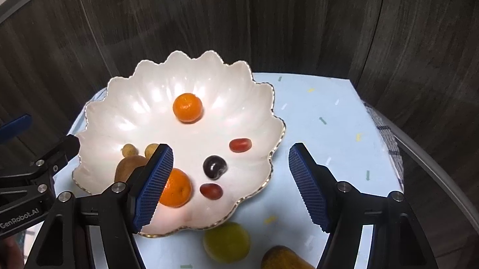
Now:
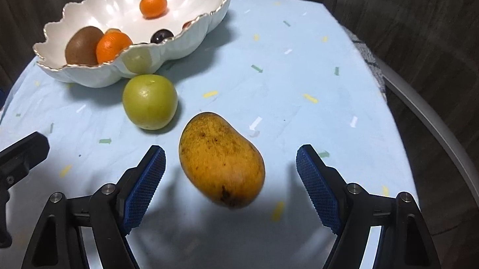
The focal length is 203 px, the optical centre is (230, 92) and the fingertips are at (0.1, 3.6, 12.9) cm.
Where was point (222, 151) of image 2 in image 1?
out of view
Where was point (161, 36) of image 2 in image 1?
[215, 165]
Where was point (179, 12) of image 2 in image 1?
[215, 114]
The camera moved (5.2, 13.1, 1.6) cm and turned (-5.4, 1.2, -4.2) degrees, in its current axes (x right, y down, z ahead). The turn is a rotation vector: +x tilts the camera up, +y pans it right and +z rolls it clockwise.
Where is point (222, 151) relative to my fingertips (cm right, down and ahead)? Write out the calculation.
In image 1: out of view, so can't triangulate
Depth ≈ 12.0 cm
Right of the camera = (x − centre x) × depth / focal length = (222 − 230) × 12.0 / 203 = -0.5 cm
Down from the camera = (y − centre y) × depth / focal length = (151 − 92) × 12.0 / 203 = 3.5 cm
From the fingertips = (right, down, depth) − fingertips = (-0.5, 3.5, 12.0) − (0.1, 3.6, 12.9) = (-0.6, -0.1, -0.9) cm
Between the fingers? yes
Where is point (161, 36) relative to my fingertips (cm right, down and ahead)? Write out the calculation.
In image 1: (215, 165)
Lens distortion: too large to triangulate
Depth ≈ 21.8 cm
Right of the camera ≈ -7.9 cm
Down from the camera ≈ -6.5 cm
From the fingertips = (right, down, depth) − fingertips = (-7.9, -6.5, 21.8) − (0.1, 3.6, 12.9) = (-8.0, -10.1, 8.9) cm
Between the fingers? no
